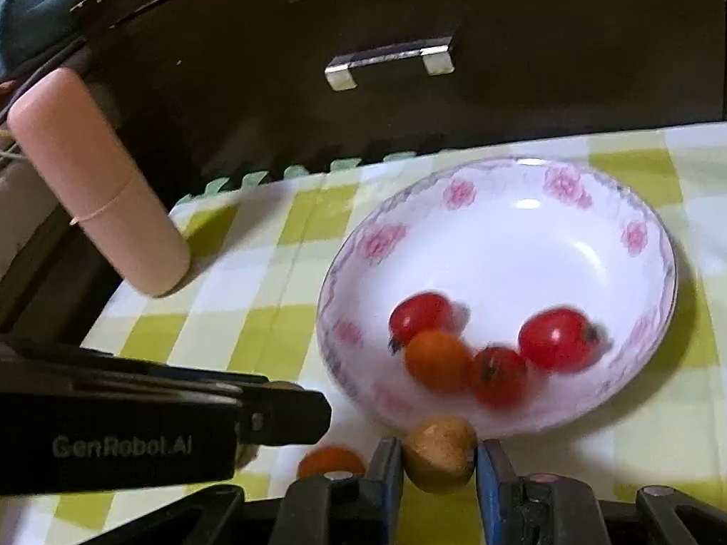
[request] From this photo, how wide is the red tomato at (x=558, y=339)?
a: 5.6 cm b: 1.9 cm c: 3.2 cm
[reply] c
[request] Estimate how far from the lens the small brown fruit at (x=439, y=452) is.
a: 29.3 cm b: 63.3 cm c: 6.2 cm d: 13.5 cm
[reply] d
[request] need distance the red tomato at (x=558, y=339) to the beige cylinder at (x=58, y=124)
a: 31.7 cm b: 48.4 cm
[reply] a
